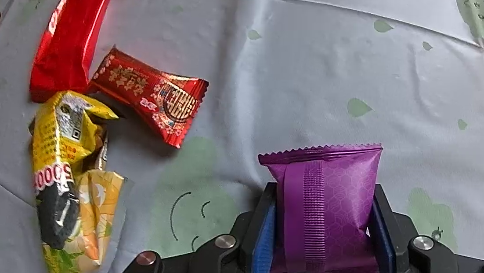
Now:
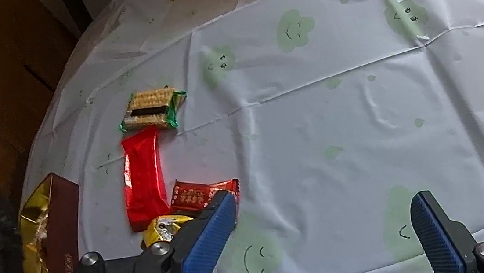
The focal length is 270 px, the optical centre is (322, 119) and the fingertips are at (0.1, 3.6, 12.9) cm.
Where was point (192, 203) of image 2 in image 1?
[124, 90]
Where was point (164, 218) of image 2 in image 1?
[74, 96]
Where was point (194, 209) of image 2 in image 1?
[123, 101]
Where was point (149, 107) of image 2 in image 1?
out of view
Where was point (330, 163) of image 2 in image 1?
[350, 120]
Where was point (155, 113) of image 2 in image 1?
out of view
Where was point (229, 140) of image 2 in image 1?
[215, 24]
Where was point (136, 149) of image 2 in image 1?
out of view
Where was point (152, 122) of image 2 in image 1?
out of view
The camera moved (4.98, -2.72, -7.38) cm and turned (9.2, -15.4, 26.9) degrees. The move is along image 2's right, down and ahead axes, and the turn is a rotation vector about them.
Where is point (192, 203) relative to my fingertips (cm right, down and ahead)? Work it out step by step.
Match in image 1: (124, 90)
Lens distortion: too large to triangulate
Depth by eye: about 20.7 cm
Right of the camera: about -11.3 cm
Down from the camera: about 7.2 cm
From the fingertips = (right, down, depth) - fingertips = (-11.3, 7.2, 20.7) - (0.1, 3.6, 12.9) = (-11.4, 3.6, 7.8) cm
If I closed now, would that point be between the fingertips? no
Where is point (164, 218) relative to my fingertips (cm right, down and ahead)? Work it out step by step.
Match in image 1: (74, 96)
Lens distortion: too large to triangulate
Depth by eye: about 19.3 cm
Right of the camera: about -13.7 cm
Down from the camera: about 8.5 cm
From the fingertips = (right, down, depth) - fingertips = (-13.7, 8.5, 19.3) - (0.1, 3.6, 12.9) = (-13.8, 4.9, 6.4) cm
If I closed now, would that point be between the fingertips? no
